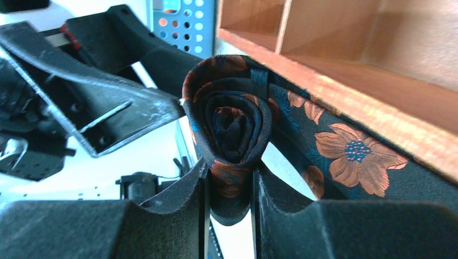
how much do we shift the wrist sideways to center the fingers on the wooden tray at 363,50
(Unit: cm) right by 6.1 centimeters
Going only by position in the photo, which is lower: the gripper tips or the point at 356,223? the point at 356,223
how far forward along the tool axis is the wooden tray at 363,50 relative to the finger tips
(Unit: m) 0.015 meters
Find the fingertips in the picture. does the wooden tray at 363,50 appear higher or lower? higher
